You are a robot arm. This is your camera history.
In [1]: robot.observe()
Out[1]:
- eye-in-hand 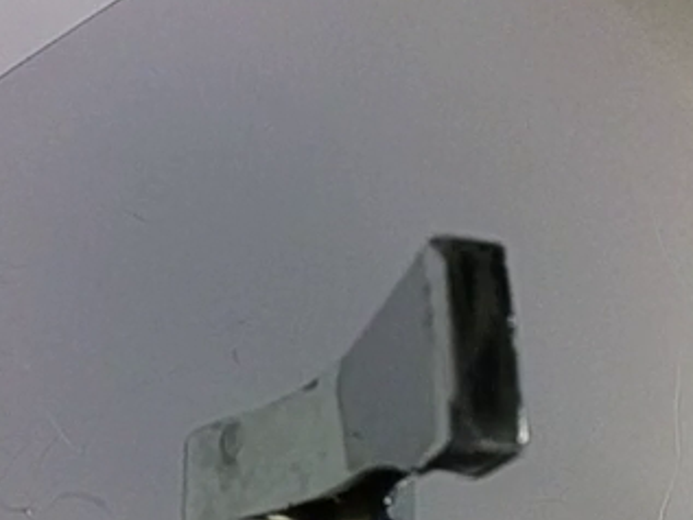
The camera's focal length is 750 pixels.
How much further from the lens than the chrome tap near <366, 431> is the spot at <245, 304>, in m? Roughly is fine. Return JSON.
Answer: {"value_m": 0.67}
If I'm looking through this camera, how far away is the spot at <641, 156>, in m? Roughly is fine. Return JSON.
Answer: {"value_m": 0.76}
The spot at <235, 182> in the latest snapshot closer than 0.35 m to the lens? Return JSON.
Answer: {"value": false}
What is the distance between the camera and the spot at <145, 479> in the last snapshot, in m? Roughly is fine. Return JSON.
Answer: {"value_m": 0.70}
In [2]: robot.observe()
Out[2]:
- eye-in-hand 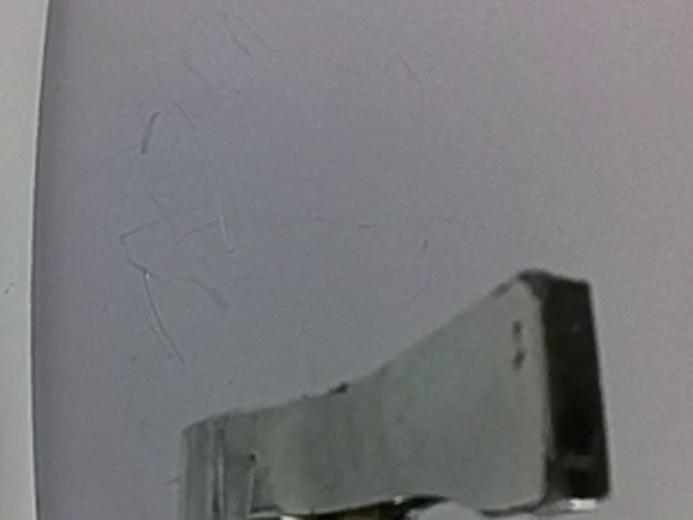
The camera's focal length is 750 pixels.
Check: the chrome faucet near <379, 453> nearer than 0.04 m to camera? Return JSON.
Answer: {"value": false}
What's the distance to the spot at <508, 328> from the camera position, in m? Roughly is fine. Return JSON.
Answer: {"value_m": 0.05}
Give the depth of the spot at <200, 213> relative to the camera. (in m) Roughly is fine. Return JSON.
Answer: {"value_m": 0.72}
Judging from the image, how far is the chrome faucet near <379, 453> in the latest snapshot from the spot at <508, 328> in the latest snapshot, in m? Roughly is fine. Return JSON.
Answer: {"value_m": 0.02}
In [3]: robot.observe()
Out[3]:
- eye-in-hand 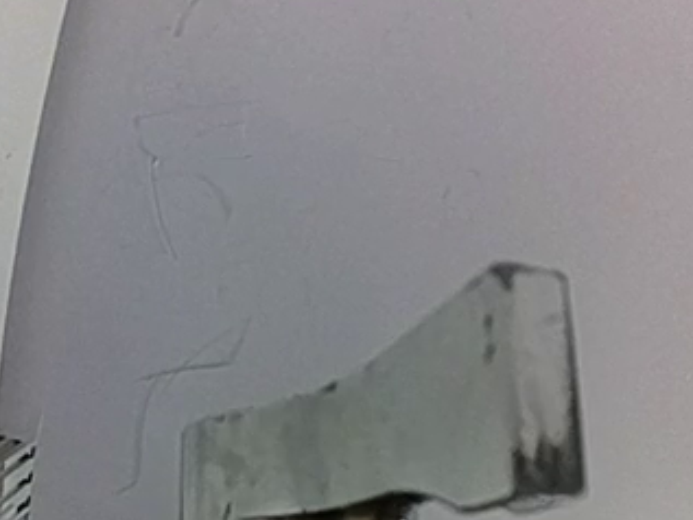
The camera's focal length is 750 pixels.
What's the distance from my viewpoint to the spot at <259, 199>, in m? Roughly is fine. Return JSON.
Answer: {"value_m": 0.69}
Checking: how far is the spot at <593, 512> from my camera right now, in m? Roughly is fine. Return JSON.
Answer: {"value_m": 0.70}
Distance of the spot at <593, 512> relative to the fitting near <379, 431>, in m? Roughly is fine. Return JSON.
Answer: {"value_m": 0.72}
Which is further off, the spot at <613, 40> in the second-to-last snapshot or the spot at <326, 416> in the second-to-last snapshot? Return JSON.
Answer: {"value": "spot at <613, 40> in the second-to-last snapshot"}
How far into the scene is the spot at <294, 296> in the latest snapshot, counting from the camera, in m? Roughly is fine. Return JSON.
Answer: {"value_m": 0.69}
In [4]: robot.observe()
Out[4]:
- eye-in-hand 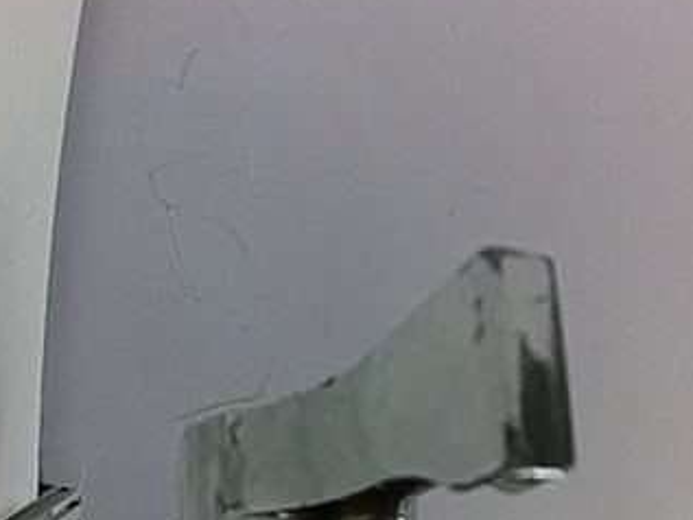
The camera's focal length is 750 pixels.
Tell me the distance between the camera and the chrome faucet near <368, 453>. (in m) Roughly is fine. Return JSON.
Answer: {"value_m": 0.07}
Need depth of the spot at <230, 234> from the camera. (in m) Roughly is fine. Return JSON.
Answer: {"value_m": 0.72}
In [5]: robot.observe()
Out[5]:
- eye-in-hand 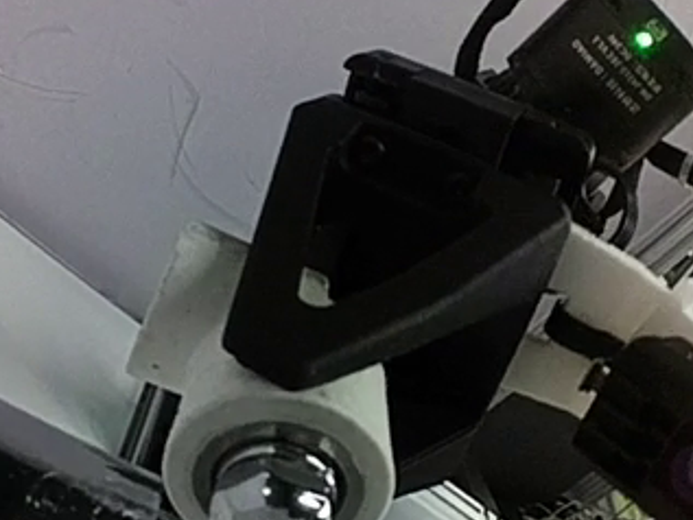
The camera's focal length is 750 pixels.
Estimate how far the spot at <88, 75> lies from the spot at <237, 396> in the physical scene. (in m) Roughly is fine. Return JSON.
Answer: {"value_m": 0.63}
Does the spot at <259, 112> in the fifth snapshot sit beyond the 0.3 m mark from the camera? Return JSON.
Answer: {"value": true}
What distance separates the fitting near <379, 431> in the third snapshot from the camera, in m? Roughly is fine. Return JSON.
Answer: {"value_m": 0.07}
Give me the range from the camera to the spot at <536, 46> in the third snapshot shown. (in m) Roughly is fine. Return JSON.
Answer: {"value_m": 0.68}
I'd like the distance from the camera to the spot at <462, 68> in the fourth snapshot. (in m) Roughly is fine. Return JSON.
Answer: {"value_m": 0.71}
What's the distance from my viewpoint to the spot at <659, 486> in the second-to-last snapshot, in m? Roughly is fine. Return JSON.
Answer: {"value_m": 0.69}
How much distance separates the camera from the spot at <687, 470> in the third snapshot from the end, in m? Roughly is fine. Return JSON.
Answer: {"value_m": 0.69}
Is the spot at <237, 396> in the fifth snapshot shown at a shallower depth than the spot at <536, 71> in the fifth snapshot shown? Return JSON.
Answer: {"value": true}
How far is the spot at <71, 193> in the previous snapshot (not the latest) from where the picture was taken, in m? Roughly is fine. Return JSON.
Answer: {"value_m": 0.72}
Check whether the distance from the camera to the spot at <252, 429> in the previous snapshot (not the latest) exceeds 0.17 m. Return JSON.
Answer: {"value": false}
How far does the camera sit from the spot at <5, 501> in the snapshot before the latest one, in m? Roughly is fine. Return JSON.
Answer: {"value_m": 0.61}
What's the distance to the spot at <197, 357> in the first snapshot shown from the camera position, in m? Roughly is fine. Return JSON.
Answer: {"value_m": 0.72}
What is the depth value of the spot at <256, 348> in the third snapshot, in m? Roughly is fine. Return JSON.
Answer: {"value_m": 0.69}
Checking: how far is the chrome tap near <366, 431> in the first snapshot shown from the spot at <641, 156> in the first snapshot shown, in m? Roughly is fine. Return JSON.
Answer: {"value_m": 0.77}
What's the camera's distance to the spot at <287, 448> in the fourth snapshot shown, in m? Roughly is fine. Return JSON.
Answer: {"value_m": 0.08}
